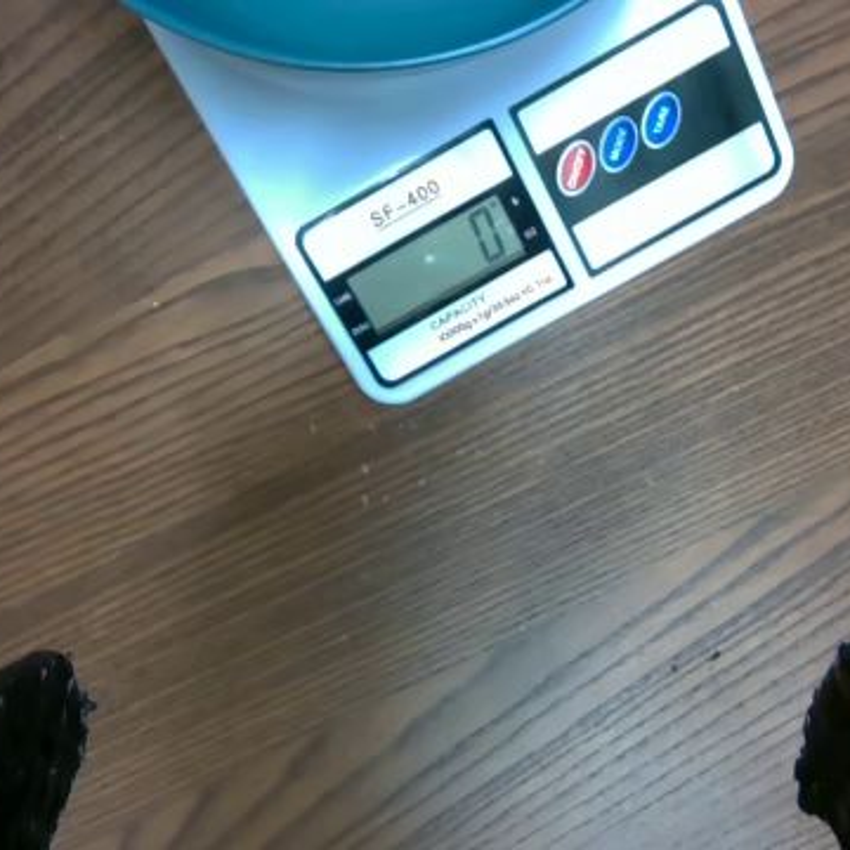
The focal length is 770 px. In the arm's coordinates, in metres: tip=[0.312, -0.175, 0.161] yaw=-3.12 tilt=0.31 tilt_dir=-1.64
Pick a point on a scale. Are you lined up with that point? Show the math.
Scale: pixel (473, 185)
Spot straight below the gripper: (441, 453)
Offset right in the image: about 0.009 m
Offset up in the image: about 0.086 m
Image right, in the arm's axes = (cos(yaw), sin(yaw)) = (cos(-3.12), sin(-3.12)) = (-1.000, -0.022)
Image up, in the arm's axes = (-sin(yaw), cos(yaw)) = (0.022, -1.000)
Move = offset right * image right + offset up * image up = 0.009 * (-1.000, -0.022) + 0.086 * (0.022, -1.000) = (-0.007, -0.086) m
Goal = tip + move = (0.312, -0.175) + (-0.007, -0.086) = (0.305, -0.261) m
Length of the move = sqrt((-0.007)^2 + (-0.086)^2) = 0.086 m
Lined up (within 0.02 m)? 0.086 >= 0.02, so no
